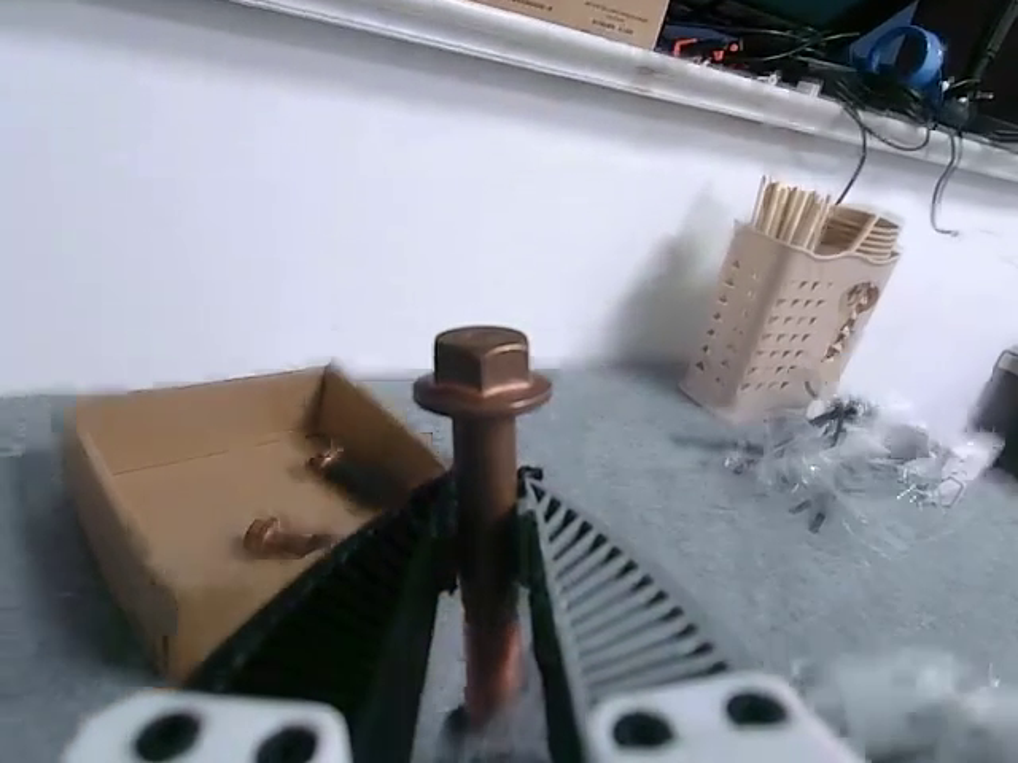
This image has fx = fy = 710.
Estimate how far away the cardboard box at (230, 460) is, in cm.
37.8
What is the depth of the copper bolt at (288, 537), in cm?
32.4
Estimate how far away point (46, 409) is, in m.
0.43
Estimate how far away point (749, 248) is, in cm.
64.7
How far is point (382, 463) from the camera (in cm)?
40.2
